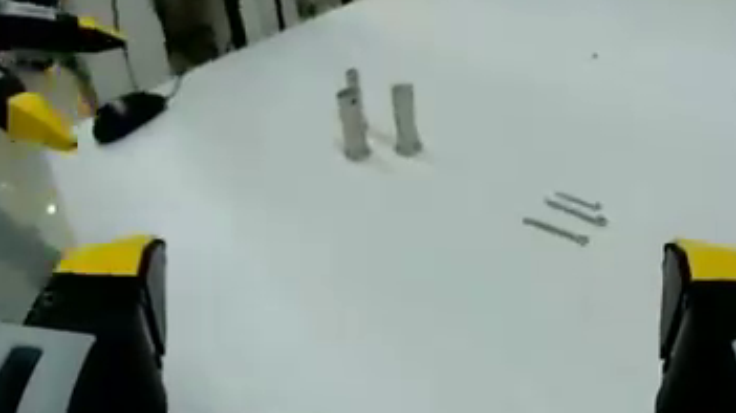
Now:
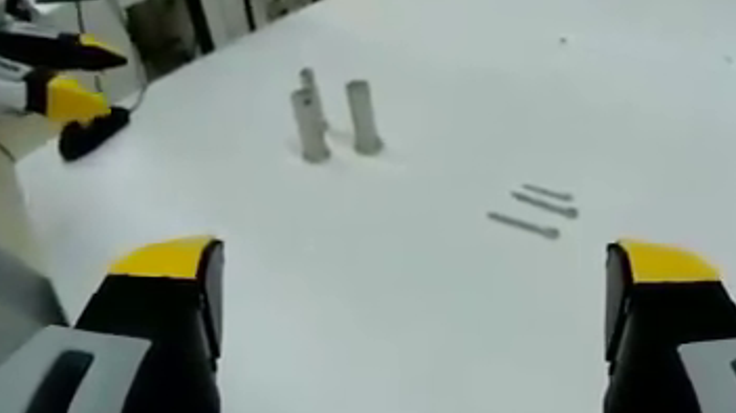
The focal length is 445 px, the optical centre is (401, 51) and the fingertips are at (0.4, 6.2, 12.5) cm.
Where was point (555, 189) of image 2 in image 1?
[586, 198]
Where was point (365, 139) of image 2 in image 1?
[406, 140]
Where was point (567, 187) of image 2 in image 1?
[596, 197]
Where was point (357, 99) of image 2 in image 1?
[401, 102]
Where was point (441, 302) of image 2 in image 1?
[479, 301]
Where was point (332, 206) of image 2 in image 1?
[372, 204]
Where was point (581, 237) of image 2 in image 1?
[607, 246]
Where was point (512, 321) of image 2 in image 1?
[547, 322]
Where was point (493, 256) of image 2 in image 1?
[526, 261]
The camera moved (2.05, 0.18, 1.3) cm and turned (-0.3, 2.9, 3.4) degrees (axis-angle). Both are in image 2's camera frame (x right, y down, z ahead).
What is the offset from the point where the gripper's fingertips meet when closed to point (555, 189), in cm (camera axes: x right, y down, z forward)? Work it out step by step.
Match in image 1: (586, 198)
Lens distortion: too large to triangulate
Estimated depth ≈ 31.4 cm
Right of the camera ≈ 11.8 cm
Down from the camera ≈ 10.5 cm
From the fingertips = (right, down, depth) - fingertips = (11.8, 10.5, 31.4) - (0.4, 6.2, 12.5) = (11.4, 4.3, 18.9) cm
Between the fingers? no
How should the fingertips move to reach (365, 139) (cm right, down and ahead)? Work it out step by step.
Match in image 1: (406, 140)
Lens distortion: small
Corrected for the turn = (406, 140) rotated by (0.3, -2.9, -3.4) degrees = (389, 138)
Disparity in x = 389 - 365 = 24 px
Pixels from centre = 389 - 401 = -12 px
Depth = (focal length × move right - pixels from centre × move ahead) / disparity = (445 × 2.05 - (-12) × 1.3) / 24 = (912.25 - (-15.6)) / 24 = 927.85 / 24 = 38.7 cm
Right of the camera ≈ -3.1 cm
Down from the camera ≈ 7.8 cm
From the fingertips = (right, down, depth) - fingertips = (-3.1, 7.8, 38.7) - (0.4, 6.2, 12.5) = (-3.5, 1.6, 26.2) cm
Between the fingers? no
